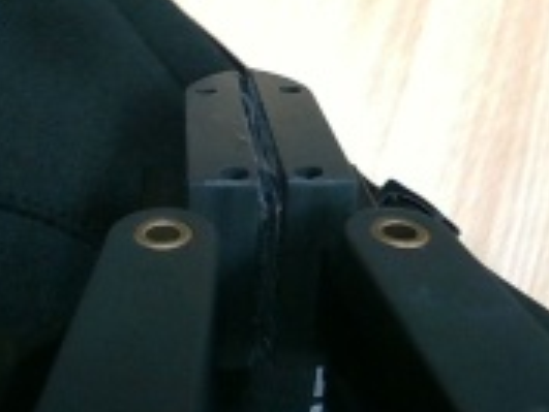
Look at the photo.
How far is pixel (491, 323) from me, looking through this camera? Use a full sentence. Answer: The z-distance from the camera to pixel (491, 323) is 6.5 centimeters.
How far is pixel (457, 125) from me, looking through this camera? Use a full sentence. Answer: The z-distance from the camera to pixel (457, 125) is 14.7 centimeters.
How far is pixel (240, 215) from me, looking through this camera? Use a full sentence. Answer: The z-distance from the camera to pixel (240, 215) is 8.4 centimeters.
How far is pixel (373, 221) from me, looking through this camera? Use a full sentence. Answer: The z-distance from the camera to pixel (373, 221) is 8.1 centimeters.
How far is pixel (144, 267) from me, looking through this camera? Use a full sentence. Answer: The z-distance from the camera to pixel (144, 267) is 7.0 centimeters.
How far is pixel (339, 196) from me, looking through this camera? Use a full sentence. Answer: The z-distance from the camera to pixel (339, 196) is 8.5 centimeters.
